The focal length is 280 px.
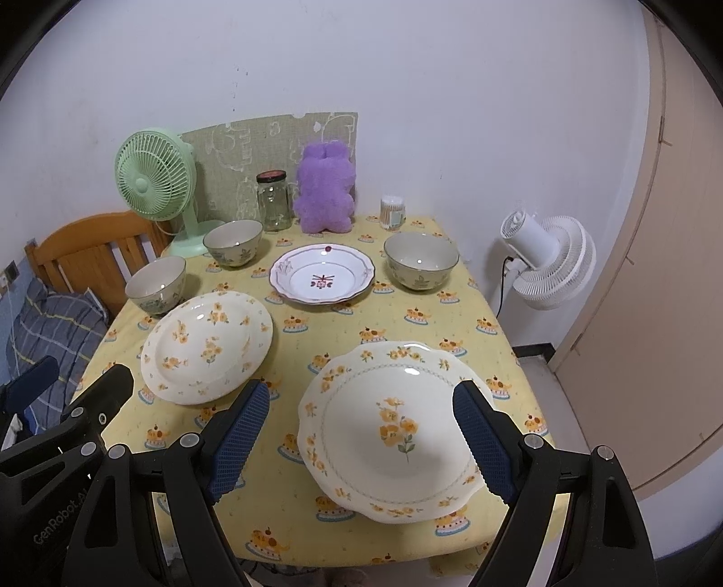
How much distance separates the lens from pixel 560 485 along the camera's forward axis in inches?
2.17

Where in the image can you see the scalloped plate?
(393, 429)

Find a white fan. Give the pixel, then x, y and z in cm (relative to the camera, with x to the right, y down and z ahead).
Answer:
[549,260], at (49.2, -12.9, 59.4)

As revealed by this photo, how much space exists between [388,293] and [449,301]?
104mm

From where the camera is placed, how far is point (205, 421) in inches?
10.99

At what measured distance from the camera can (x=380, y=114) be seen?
54.1cm

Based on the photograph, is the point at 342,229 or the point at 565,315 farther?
the point at 565,315

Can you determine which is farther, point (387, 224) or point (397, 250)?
point (387, 224)

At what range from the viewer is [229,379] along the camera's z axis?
0.29 meters

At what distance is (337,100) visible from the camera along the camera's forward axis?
0.51 meters

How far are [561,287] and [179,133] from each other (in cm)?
103.4

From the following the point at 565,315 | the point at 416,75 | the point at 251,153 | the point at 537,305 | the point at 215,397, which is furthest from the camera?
the point at 565,315

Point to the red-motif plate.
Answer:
(322,276)

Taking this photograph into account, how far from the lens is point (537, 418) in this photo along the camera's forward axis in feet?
0.93

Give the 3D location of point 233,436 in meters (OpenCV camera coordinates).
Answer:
(-0.042, 0.042, 0.079)

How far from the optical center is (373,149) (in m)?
0.60

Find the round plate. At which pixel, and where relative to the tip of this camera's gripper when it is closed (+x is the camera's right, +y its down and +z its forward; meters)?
[208, 346], offset (-0.220, 0.016, 0.229)

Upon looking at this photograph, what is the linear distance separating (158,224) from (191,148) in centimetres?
26.0

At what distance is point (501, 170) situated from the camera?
0.64 metres

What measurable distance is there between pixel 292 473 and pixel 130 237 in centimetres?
85.4

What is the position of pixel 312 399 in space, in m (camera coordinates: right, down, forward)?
(-0.050, 0.095, 0.281)
